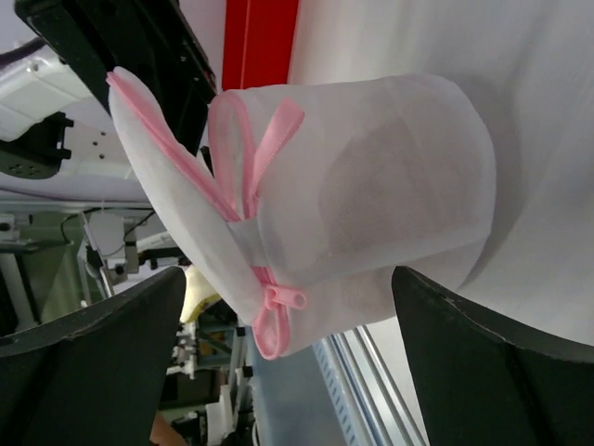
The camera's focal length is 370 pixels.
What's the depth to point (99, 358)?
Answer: Around 84 mm
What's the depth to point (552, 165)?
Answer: Around 177 mm
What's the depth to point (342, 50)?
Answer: Around 403 mm
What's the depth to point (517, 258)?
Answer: Around 196 mm
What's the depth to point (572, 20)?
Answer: Around 167 mm
